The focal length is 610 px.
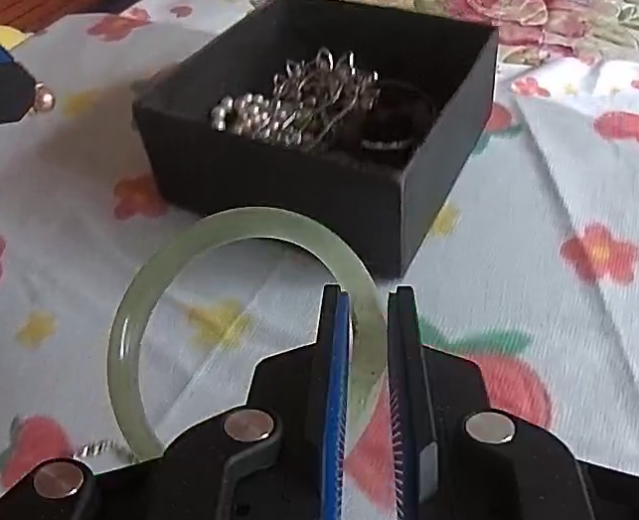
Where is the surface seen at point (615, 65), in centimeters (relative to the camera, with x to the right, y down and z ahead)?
(44.0, -27.8, 79.9)

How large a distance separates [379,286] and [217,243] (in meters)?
0.109

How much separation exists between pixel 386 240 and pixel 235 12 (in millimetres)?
828

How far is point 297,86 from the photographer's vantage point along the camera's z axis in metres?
0.307

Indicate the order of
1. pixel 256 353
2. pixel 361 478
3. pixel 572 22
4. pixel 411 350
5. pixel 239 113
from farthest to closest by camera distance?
pixel 572 22, pixel 239 113, pixel 256 353, pixel 361 478, pixel 411 350

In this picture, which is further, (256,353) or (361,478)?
(256,353)

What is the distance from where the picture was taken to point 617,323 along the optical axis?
0.219 m

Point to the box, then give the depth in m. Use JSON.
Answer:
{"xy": [318, 130], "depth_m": 0.290}

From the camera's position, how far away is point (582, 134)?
0.982 ft

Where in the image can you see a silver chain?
[96, 448]

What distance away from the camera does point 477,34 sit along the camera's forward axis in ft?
0.907

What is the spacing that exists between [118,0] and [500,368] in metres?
1.011

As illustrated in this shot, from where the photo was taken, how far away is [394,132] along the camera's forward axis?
28.1 centimetres

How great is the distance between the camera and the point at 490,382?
211mm

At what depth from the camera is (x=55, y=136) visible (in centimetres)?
34.1

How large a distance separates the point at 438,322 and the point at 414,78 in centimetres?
14.2

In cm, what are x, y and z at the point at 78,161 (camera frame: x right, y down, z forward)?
(-13.6, -5.1, 32.2)

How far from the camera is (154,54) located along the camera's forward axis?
1.312ft

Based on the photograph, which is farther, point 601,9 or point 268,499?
point 601,9
